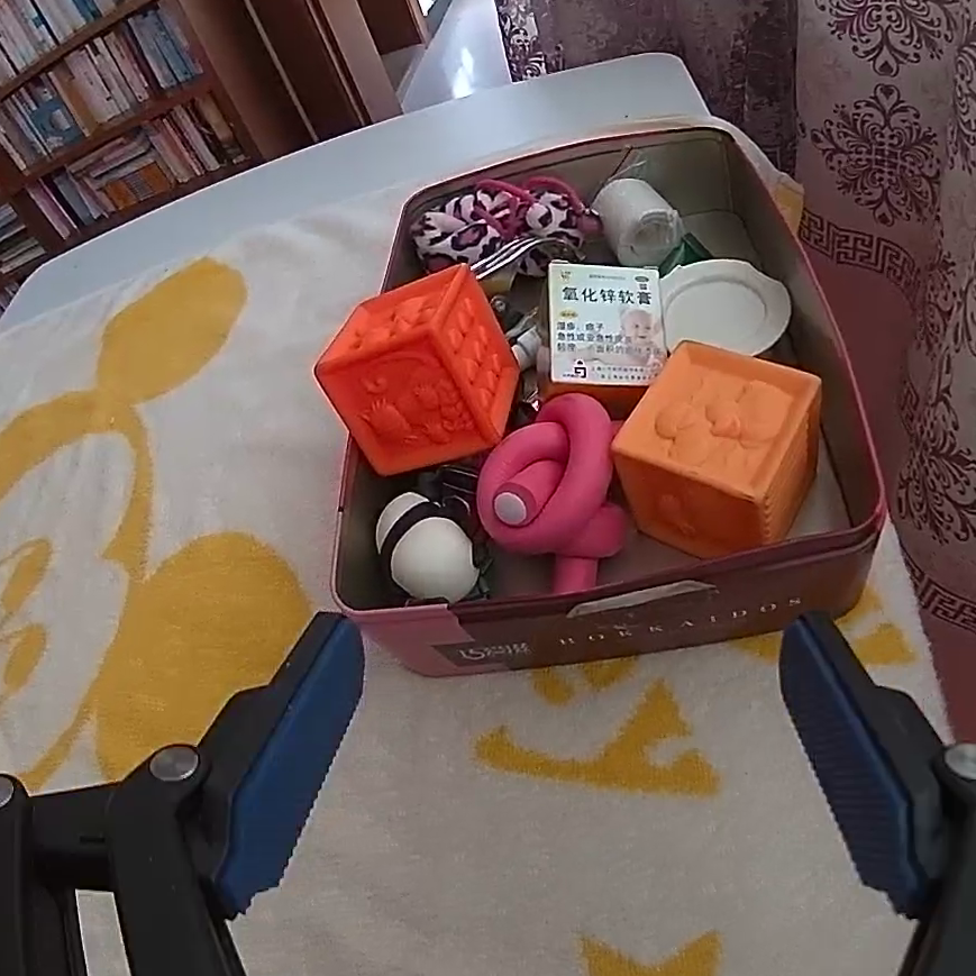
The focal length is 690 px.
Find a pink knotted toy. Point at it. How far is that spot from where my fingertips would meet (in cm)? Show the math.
Where the fingertips would meet: pixel (575, 630), depth ≈ 12.9 cm
Pink knotted toy: pixel (541, 488), depth ≈ 23.1 cm
Ahead = object depth - fingertip depth = 23.1 - 12.9 = 10.2 cm
Right of the fingertips ≈ -1.0 cm
Down from the fingertips ≈ -2.1 cm
Total distance = √(ahead² + right² + down²) = √(10.2² + (-1.0)² + (-2.1)²) = 10.5 cm
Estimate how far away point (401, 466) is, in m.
0.25
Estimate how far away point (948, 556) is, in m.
0.37
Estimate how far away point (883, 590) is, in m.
0.22
